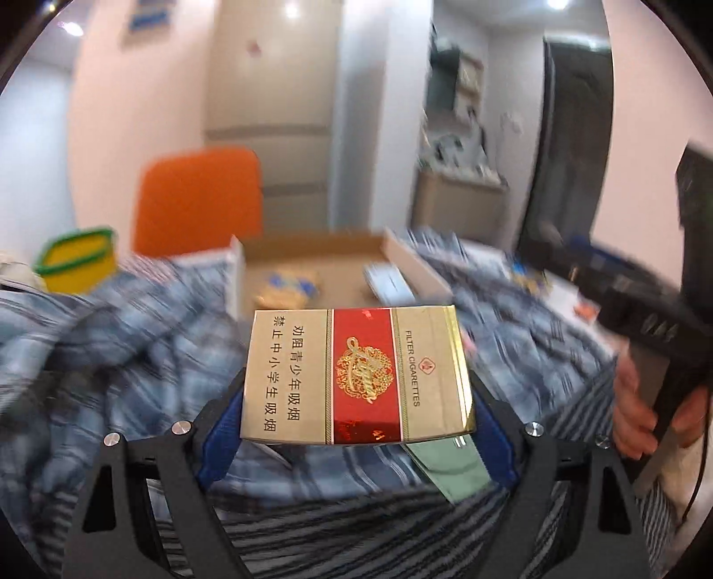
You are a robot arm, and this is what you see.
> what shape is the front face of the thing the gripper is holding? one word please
rectangular
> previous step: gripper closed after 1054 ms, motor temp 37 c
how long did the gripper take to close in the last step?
it took 1054 ms to close.
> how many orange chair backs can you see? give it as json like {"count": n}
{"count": 1}
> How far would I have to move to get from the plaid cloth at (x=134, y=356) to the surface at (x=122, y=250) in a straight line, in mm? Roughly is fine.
~1624mm
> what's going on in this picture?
a gripper is holding a gold and red cigarette pack above a bed or table covered in rumpled plaid and striped cloth, with an orange chair and a sink area blurred in the background.
